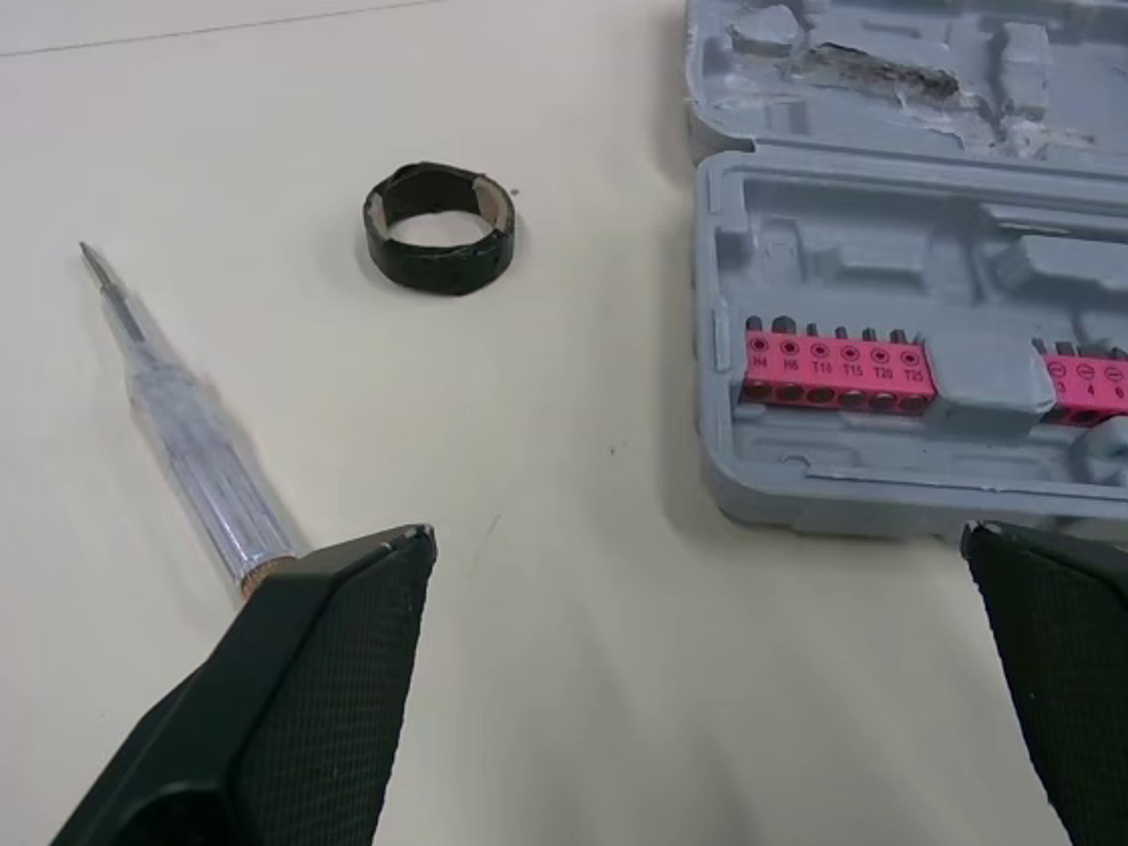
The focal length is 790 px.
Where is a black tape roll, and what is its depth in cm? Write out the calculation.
Pixel: (417, 189)
Opposite edges: (362, 213), (514, 244)
Apparent size = √((514 - 362)² + (244 - 213)²) = 155 px
Physical size ≈ 4.2 cm
Depth = focal length · physical size / apparent size = 790 · 4.2 / 155 = 21.4 cm
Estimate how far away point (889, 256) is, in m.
0.230
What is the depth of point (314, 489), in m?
0.182
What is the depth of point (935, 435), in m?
0.201
